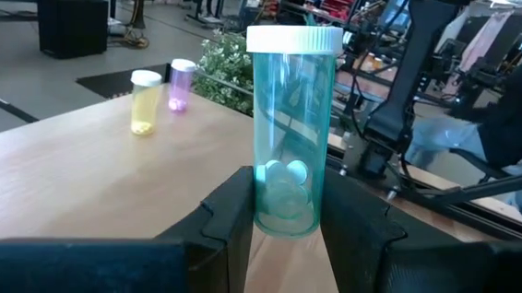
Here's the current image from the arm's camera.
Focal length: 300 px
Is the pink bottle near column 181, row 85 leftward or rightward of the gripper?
left
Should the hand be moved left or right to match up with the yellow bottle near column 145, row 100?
left
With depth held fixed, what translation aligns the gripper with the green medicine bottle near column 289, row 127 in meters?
0.003 meters to the left and 0.027 meters up
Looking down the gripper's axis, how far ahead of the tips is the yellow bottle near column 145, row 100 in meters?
about 0.188 meters
